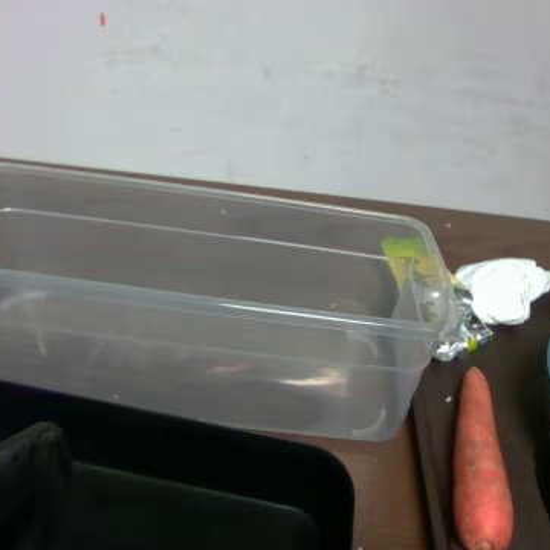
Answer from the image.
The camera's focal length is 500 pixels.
If the gripper moved right, as seen from its wrist camera, would that carry it toward the carrot? -> Yes
To get the white tissue sharp after focusing on the carrot, would the focus have to move farther out? -> Yes
If the gripper ignored the item closer to the image's bottom edge, which of the carrot or the white tissue would it pick? -> The white tissue
Which is safer from a crop that removes the bottom part of the photo, the white tissue or the carrot? -> The white tissue
After a top-bottom mirror of this image, would the white tissue sit in the right or left half? -> Right
Turning the photo upside down by spinning it 180 degrees, on which side would the carrot appear, left or right? -> Left
